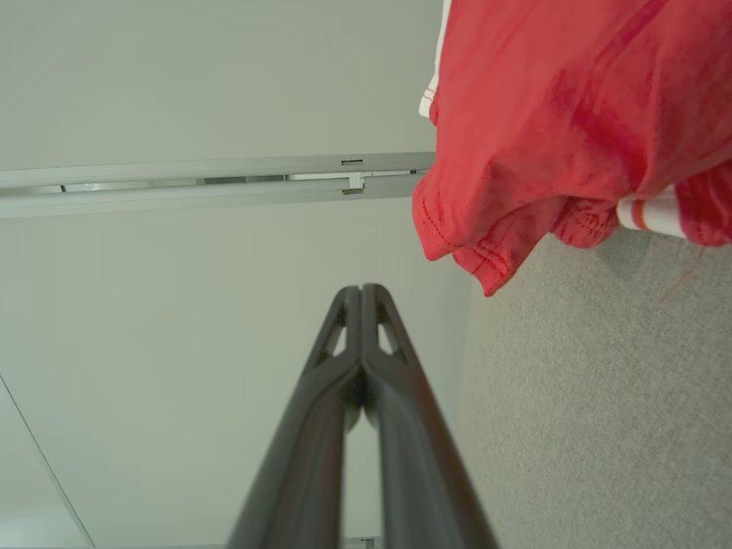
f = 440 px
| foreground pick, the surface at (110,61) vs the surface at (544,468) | The surface at (544,468). |
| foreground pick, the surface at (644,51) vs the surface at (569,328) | The surface at (644,51). |
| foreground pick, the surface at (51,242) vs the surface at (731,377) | The surface at (731,377). |
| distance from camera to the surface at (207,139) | 25.6 in. |
